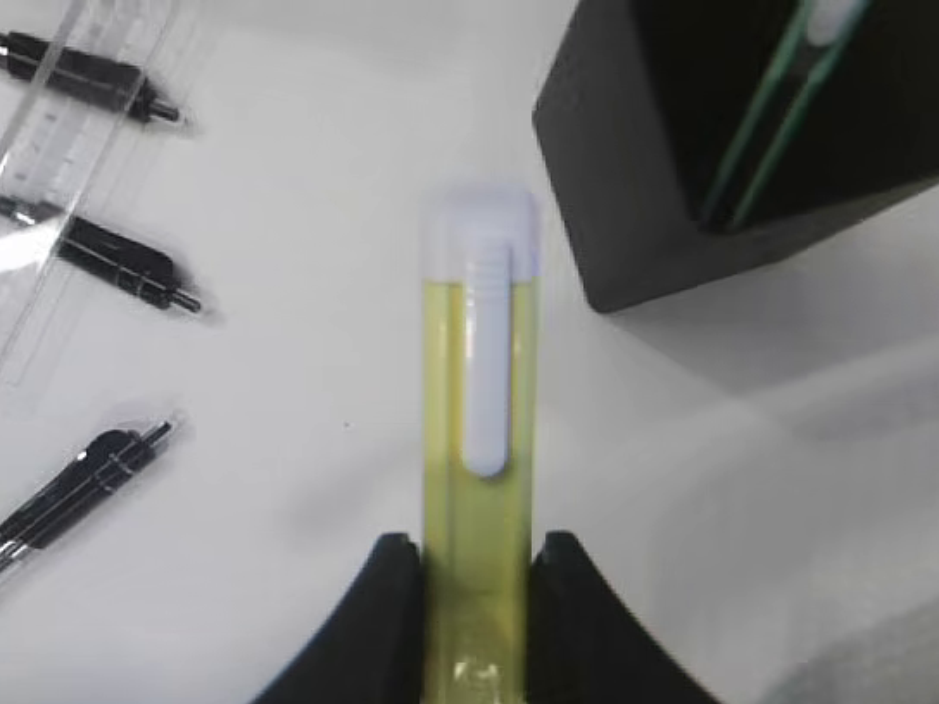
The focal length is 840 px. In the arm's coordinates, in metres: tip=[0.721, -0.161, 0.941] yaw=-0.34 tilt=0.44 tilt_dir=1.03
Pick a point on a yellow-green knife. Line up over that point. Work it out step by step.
Yellow-green knife: pixel (477, 397)
Where the gripper would land: (471, 559)
Gap right in the image ≈ -0.001 m
Gap up in the image ≈ 0.023 m
Image right, in the arm's axes = (cos(yaw), sin(yaw)) = (cos(-0.34), sin(-0.34)) = (0.943, -0.333)
Image up, in the arm's axes = (-sin(yaw), cos(yaw)) = (0.333, 0.943)
Move = gap right * image right + gap up * image up = -0.001 * (0.943, -0.333) + 0.023 * (0.333, 0.943) = (0.007, 0.022) m
Goal = tip + move = (0.721, -0.161) + (0.007, 0.022) = (0.728, -0.139) m
Length of the move = sqrt(0.007^2 + 0.022^2) = 0.023 m
Already lined up (within 0.02 m)? 0.023 >= 0.02, so no
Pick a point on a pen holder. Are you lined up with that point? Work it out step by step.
Pen holder: pixel (649, 192)
Where the gripper would land: (471, 559)
Gap right in the image ≈ 0.051 m
Gap up in the image ≈ 0.070 m
Image right, in the arm's axes = (cos(yaw), sin(yaw)) = (cos(-0.34), sin(-0.34)) = (0.943, -0.333)
Image up, in the arm's axes = (-sin(yaw), cos(yaw)) = (0.333, 0.943)
Move = gap right * image right + gap up * image up = 0.051 * (0.943, -0.333) + 0.070 * (0.333, 0.943) = (0.071, 0.049) m
Goal = tip + move = (0.721, -0.161) + (0.071, 0.049) = (0.792, -0.112) m
Length of the move = sqrt(0.071^2 + 0.049^2) = 0.086 m
Lined up (within 0.02 m)? 0.086 >= 0.02, so no
